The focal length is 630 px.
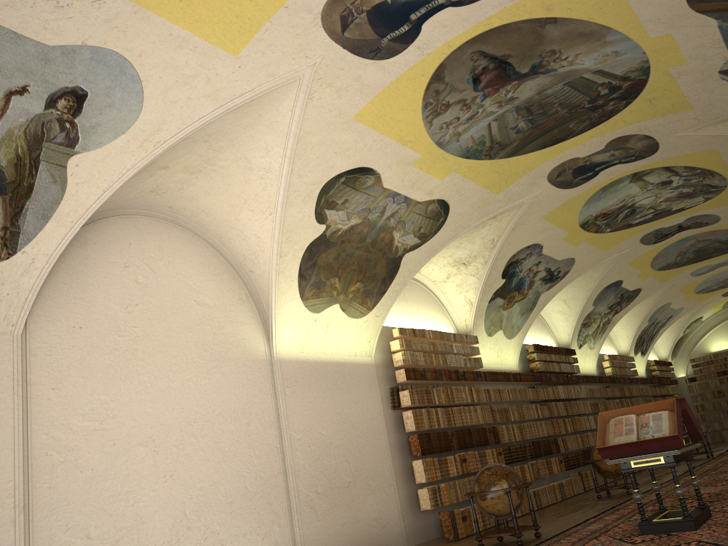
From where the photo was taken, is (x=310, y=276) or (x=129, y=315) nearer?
(x=129, y=315)

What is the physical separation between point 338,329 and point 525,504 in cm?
702

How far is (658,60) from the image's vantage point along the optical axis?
33.7 feet

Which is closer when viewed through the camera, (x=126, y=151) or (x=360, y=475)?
(x=126, y=151)

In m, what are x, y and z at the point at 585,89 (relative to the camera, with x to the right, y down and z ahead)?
(3.94, -3.48, 11.23)

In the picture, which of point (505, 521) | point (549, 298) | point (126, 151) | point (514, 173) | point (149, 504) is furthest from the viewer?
point (549, 298)

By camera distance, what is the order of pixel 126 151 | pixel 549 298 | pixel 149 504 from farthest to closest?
pixel 549 298 → pixel 149 504 → pixel 126 151

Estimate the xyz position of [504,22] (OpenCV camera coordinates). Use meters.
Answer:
(2.03, -3.80, 9.10)

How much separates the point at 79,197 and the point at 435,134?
6.18m

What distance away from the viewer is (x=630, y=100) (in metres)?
11.7

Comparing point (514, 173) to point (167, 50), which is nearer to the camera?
point (167, 50)

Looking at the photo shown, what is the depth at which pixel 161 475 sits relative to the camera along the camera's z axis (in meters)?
9.53

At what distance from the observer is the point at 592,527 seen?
1154cm

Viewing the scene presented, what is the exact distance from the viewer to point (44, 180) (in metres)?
8.17

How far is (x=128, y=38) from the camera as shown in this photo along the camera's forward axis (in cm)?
754

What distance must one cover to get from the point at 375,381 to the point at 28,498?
25.6ft

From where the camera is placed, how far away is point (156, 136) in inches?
345

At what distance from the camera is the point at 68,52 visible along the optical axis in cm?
734

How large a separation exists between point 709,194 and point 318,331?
11913 millimetres

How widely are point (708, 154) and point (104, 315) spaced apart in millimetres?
13275

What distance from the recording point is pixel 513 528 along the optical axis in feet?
38.4

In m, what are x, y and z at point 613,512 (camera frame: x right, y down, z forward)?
(5.20, 4.74, 13.14)

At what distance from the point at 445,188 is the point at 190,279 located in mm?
5572
